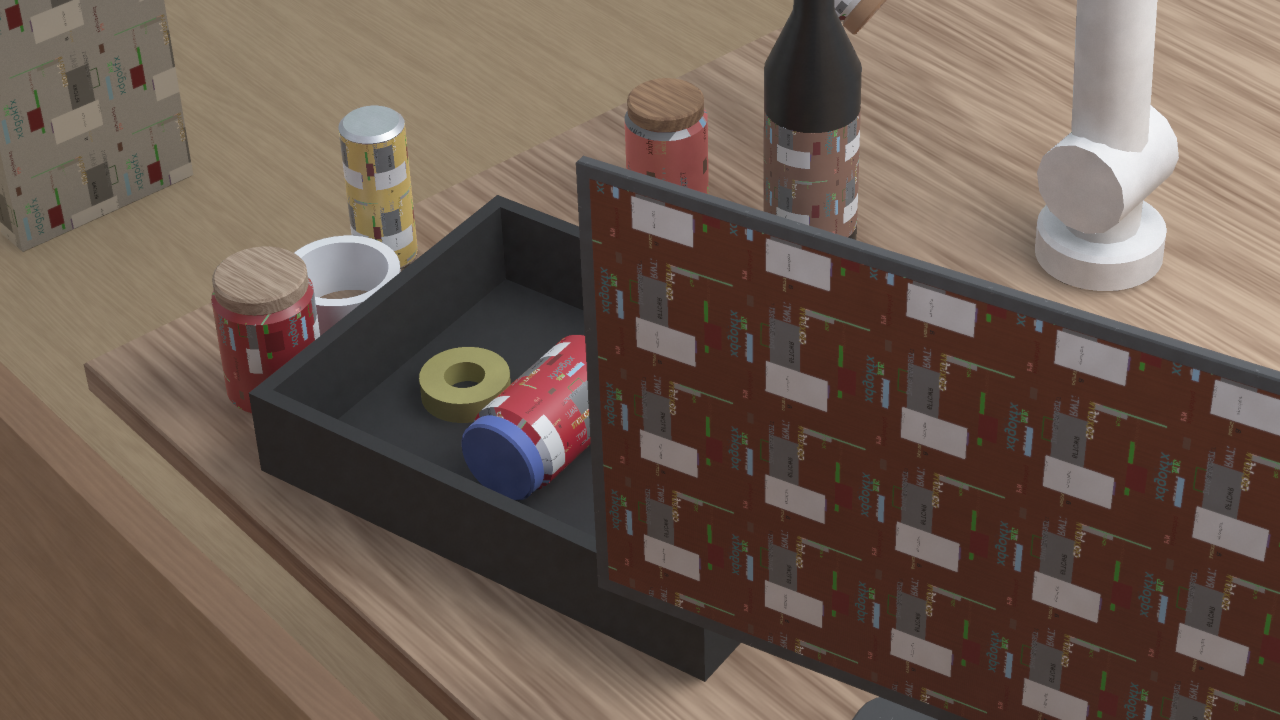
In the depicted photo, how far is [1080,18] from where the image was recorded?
1.930 metres

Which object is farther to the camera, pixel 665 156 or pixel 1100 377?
pixel 665 156

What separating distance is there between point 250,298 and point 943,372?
0.675m

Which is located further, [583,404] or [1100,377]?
[583,404]

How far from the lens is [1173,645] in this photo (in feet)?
4.612

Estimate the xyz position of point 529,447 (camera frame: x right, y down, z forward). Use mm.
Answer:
(-79, 63, 1815)

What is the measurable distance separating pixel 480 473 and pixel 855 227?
0.399 m

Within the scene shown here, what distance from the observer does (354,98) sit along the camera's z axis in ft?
11.794

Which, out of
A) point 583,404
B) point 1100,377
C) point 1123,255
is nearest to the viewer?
point 1100,377

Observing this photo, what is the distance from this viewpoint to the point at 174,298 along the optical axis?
3237mm

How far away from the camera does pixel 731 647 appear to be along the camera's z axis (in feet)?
5.676

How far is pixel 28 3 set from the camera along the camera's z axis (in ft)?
10.313

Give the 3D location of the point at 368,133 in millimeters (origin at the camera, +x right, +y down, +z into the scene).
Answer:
(-215, -180, 2008)

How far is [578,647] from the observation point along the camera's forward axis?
174.2 centimetres

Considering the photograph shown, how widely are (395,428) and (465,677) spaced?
0.270 m

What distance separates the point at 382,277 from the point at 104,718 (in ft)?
2.804

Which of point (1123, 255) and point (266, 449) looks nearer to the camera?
point (266, 449)

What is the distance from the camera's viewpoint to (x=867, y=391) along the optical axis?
1.418m

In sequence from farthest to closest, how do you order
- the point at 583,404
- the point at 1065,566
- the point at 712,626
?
the point at 583,404 → the point at 712,626 → the point at 1065,566

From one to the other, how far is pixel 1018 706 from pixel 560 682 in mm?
353

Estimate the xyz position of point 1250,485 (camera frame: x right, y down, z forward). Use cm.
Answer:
(31.7, 6.5, 131.3)

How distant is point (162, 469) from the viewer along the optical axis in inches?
117.15

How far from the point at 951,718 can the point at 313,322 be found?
0.630 m
